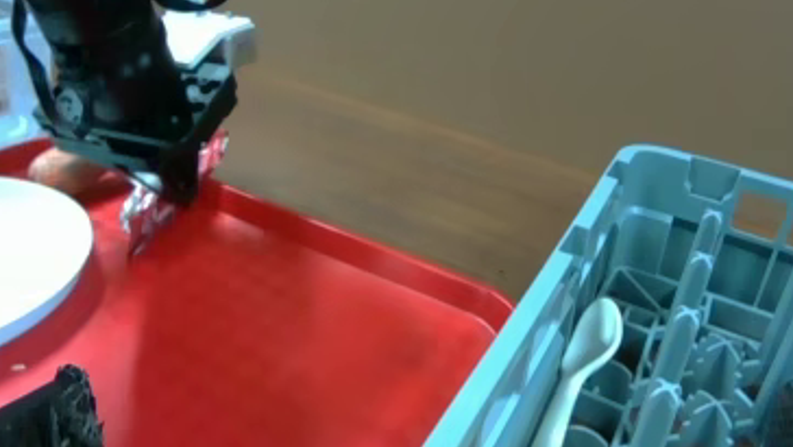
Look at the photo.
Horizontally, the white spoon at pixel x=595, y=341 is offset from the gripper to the right.
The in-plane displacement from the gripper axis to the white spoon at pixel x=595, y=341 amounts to 8.0 cm right and 15.7 cm down.
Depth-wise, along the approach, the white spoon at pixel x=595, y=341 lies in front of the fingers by 20.8 cm.
